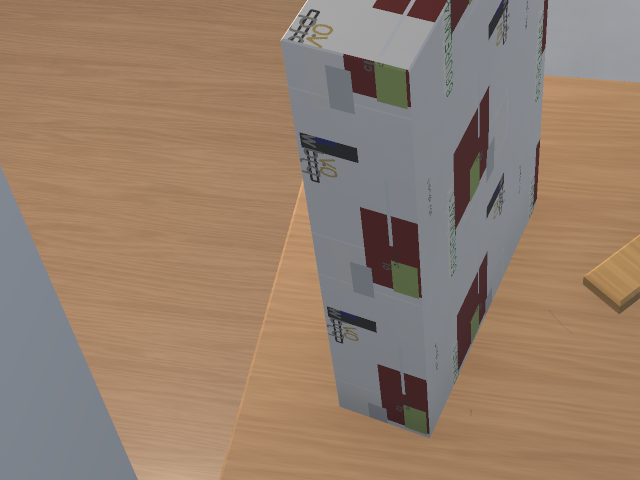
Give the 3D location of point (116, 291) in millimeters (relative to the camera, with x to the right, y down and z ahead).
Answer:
(-283, 72, 1796)

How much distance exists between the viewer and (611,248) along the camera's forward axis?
800 millimetres

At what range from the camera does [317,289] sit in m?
0.80

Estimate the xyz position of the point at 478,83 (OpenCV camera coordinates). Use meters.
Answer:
(0.075, -0.074, 0.606)

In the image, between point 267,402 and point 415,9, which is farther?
point 267,402

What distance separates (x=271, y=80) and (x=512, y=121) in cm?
135.3

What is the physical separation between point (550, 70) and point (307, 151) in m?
0.85

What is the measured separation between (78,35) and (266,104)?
369mm

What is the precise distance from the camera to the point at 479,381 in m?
0.75

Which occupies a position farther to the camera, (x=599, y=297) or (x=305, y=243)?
(x=305, y=243)

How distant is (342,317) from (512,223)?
0.511ft

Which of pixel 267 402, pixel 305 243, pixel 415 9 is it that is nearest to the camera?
pixel 415 9

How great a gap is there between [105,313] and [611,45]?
0.80 meters

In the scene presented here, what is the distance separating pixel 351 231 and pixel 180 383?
3.681ft

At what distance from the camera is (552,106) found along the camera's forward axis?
0.88 metres

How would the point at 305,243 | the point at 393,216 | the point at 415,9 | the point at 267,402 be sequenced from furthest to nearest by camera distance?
1. the point at 305,243
2. the point at 267,402
3. the point at 393,216
4. the point at 415,9

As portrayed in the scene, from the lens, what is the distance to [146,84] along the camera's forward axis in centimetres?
204.5

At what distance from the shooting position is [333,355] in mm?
704

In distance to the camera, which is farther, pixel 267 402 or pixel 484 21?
pixel 267 402

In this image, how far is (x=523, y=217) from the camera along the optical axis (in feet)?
2.62

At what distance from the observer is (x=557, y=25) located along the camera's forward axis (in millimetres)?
1324

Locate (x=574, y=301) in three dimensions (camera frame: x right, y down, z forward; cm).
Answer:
(15.4, 3.7, 77.8)

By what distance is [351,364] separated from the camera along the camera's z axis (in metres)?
0.70
